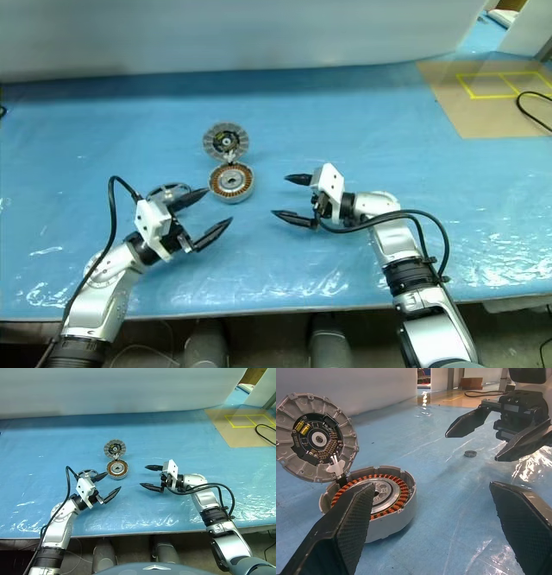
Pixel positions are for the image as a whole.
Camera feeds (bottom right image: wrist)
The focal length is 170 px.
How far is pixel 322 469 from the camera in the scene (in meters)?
0.186

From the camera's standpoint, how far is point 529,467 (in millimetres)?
251

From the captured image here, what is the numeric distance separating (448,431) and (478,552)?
139 mm

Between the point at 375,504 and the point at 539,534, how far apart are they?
0.131 metres

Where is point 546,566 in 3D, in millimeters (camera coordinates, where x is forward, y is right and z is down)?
(61, 48, 34)

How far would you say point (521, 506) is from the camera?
0.236 feet

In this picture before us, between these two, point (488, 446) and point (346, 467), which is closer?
point (346, 467)

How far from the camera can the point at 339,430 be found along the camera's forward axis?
0.654 feet

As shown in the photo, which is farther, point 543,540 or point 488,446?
point 488,446

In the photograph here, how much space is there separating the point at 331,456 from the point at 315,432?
31mm

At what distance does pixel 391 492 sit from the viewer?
0.581 ft

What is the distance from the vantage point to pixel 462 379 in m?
1.021

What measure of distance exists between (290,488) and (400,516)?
7.98 inches

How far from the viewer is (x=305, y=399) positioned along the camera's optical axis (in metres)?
0.172

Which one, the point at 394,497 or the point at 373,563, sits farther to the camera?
the point at 394,497

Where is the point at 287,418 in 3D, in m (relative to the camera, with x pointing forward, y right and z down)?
(0.166, -0.125, -0.054)

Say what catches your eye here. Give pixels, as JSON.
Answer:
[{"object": "small black ring", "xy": [470, 454]}]

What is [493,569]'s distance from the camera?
0.130 m
